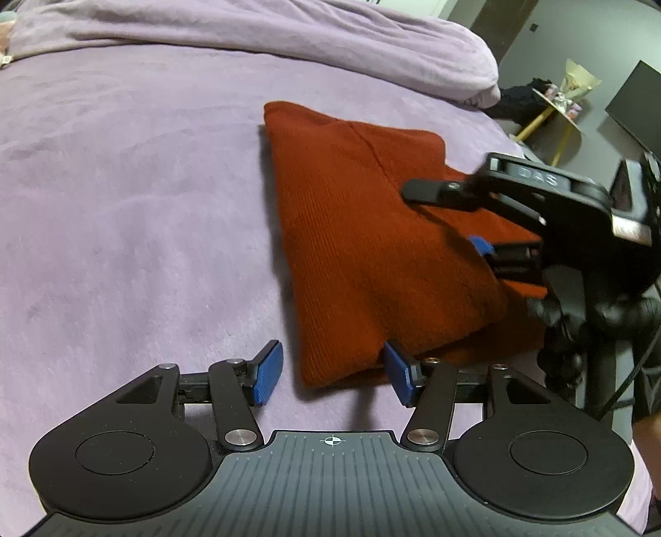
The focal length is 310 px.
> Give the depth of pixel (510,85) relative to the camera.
Approximately 214.9 centimetres.
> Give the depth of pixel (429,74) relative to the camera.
Approximately 60.2 centimetres.
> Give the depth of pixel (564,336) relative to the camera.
Approximately 14.0 centimetres.
